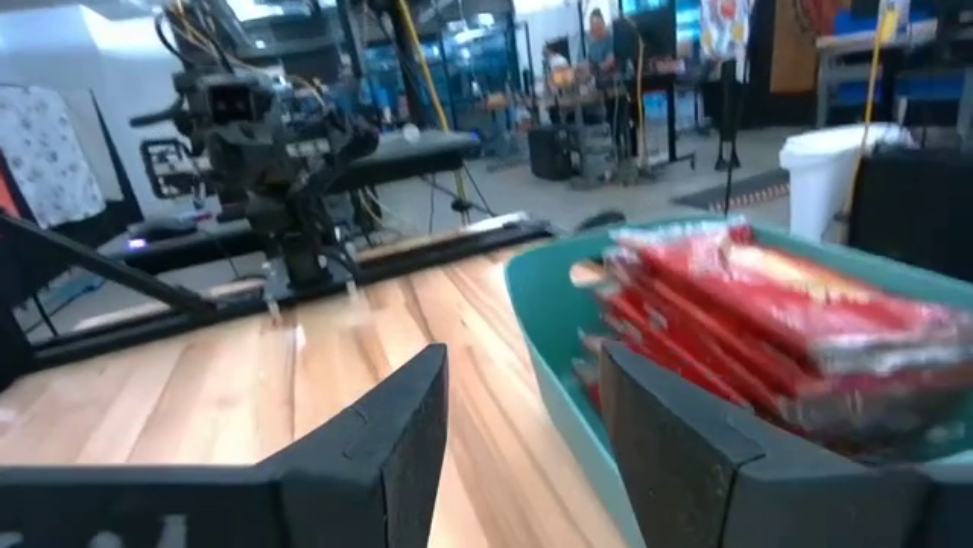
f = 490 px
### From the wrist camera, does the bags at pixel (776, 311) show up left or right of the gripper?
Right.

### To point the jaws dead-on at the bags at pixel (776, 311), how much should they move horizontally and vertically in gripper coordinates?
Right by 12.3 centimetres, down by 3.7 centimetres.

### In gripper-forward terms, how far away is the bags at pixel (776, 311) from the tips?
10.6 centimetres.

